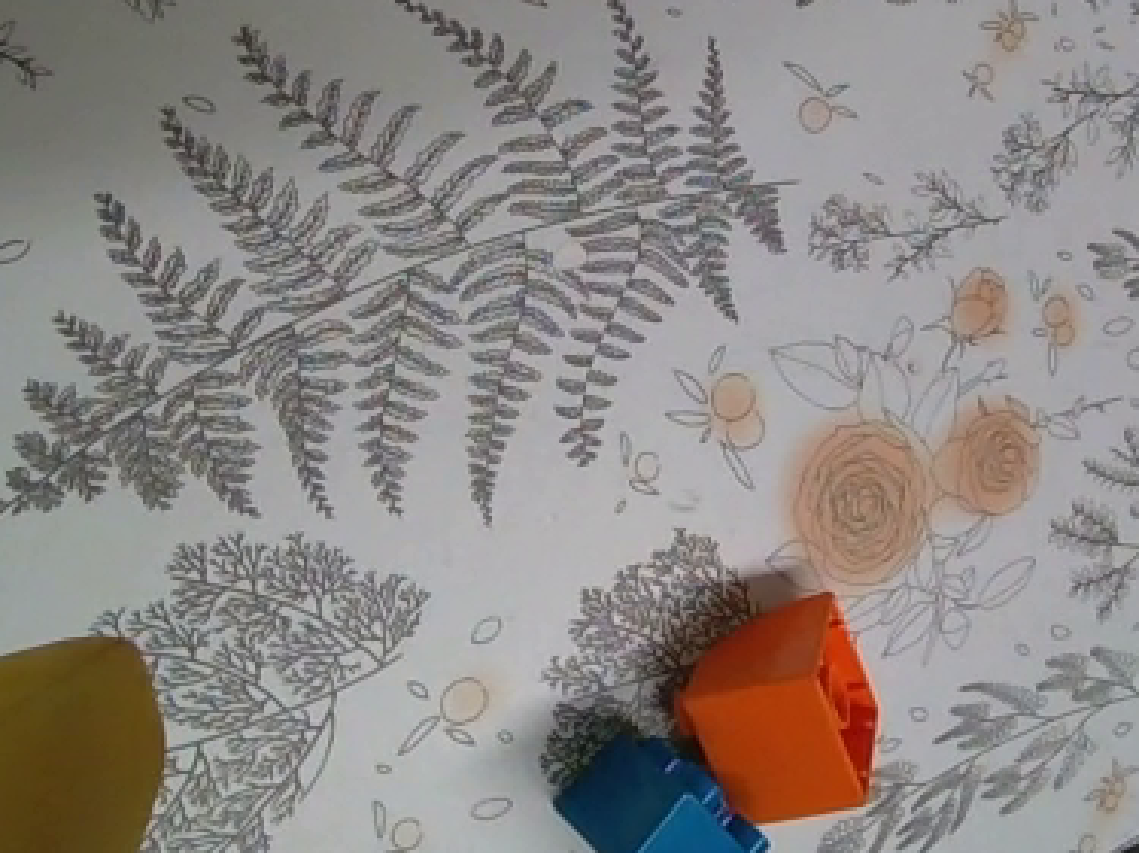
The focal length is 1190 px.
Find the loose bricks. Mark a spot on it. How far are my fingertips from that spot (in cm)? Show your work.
Where the fingertips would meet: pixel (743, 683), depth ≈ 9.4 cm
Loose bricks: pixel (779, 714), depth ≈ 23.3 cm
Forward = object depth − fingertip depth = 23.3 − 9.4 = 13.9 cm
Right of the fingertips ≈ 1.0 cm
Down from the fingertips ≈ 5.7 cm
Straight-line distance = √(forward² + right² + down²) = √(13.9² + 1.0² + 5.7²) = 15.1 cm
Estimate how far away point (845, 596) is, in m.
0.272
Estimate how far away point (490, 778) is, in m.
0.230
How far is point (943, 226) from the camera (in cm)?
28.8
